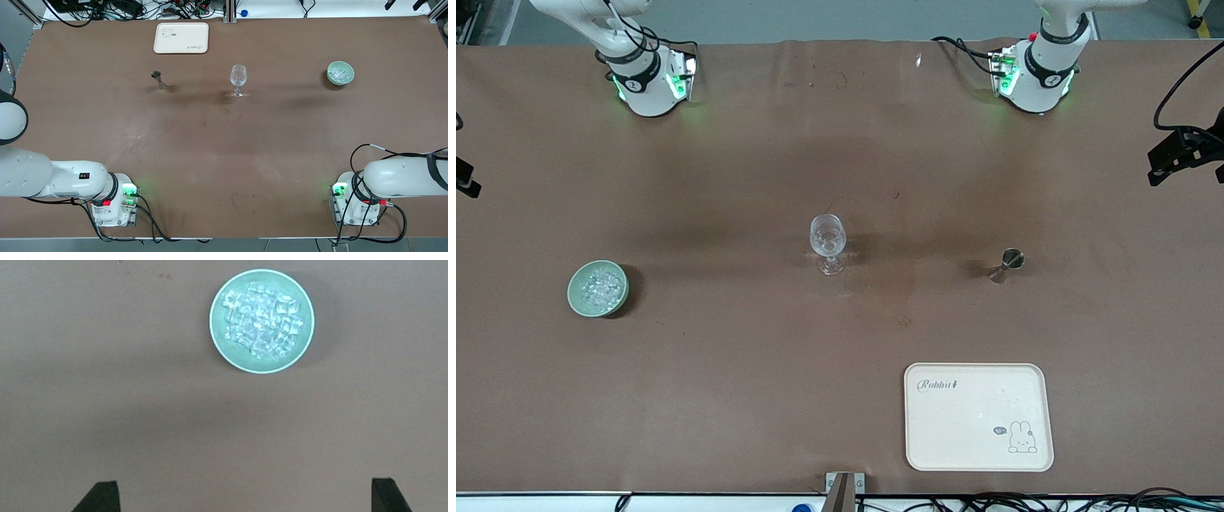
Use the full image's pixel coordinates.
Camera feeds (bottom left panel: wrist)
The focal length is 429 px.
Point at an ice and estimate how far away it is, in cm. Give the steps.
Pixel: (261, 321)
Opposite edges: (224, 301), (294, 338)
Apparent span = sqrt((294 - 224)**2 + (338 - 301)**2) = 79 px
Actual span ~ 10.7 cm
Depth = focal length * actual span / apparent span = 429 * 10.7 / 79 = 58.1 cm
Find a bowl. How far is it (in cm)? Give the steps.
Pixel: (219, 313)
Opposite edges: (209, 321), (315, 321)
Apparent span = 315 - 209 = 106 px
Actual span ~ 13.7 cm
Depth = focal length * actual span / apparent span = 429 * 13.7 / 106 = 55.4 cm
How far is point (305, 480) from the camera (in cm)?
62.5
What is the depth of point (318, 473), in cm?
62.4
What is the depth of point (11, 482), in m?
0.633
